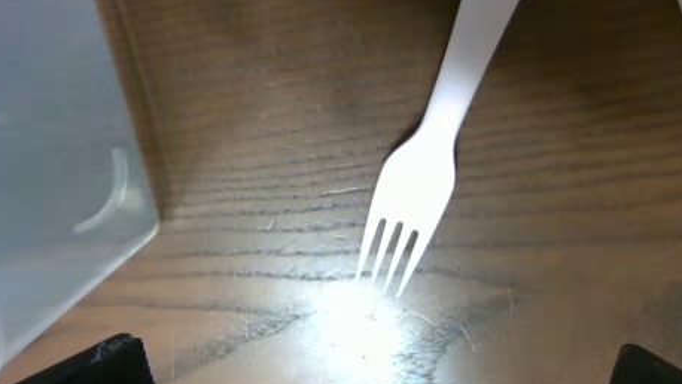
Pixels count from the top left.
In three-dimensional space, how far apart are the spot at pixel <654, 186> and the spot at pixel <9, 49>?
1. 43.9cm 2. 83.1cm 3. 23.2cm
3

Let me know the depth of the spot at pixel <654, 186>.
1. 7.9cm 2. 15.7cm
2

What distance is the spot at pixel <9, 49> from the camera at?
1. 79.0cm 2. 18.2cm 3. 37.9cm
2

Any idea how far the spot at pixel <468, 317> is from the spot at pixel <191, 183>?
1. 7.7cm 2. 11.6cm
2

